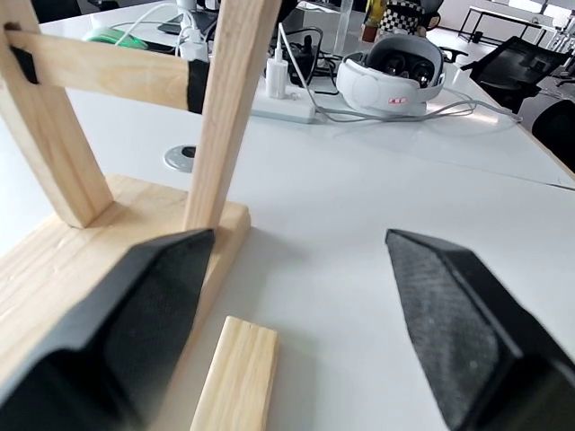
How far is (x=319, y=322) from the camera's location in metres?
0.202

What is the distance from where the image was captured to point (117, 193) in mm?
232

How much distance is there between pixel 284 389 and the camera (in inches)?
6.62

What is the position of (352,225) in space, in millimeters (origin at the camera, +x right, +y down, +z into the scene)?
(62, -2, 284)

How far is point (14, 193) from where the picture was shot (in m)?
0.249

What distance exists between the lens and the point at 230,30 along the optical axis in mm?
119

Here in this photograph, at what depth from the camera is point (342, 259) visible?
9.79 inches

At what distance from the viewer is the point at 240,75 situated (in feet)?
0.422

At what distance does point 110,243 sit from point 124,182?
2.82 inches

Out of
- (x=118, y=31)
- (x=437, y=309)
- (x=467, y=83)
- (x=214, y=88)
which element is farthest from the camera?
(x=467, y=83)

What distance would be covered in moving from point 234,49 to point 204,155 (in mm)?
56

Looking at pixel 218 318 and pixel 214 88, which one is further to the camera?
pixel 218 318

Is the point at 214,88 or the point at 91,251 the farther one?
the point at 91,251

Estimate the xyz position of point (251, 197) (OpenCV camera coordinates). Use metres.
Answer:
(-0.046, -0.033, 0.295)

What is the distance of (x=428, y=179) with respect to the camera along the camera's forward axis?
0.373m

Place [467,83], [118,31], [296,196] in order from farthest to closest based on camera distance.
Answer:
[467,83], [118,31], [296,196]

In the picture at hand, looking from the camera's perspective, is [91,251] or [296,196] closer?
[91,251]

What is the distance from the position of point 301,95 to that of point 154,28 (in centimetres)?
58.1

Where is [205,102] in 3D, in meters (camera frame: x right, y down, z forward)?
(-0.045, -0.063, 0.138)

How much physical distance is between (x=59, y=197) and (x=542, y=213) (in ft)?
1.650

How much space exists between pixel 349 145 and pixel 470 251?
37.1 centimetres

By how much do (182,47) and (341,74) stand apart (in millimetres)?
274

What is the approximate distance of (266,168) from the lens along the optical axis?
338 millimetres
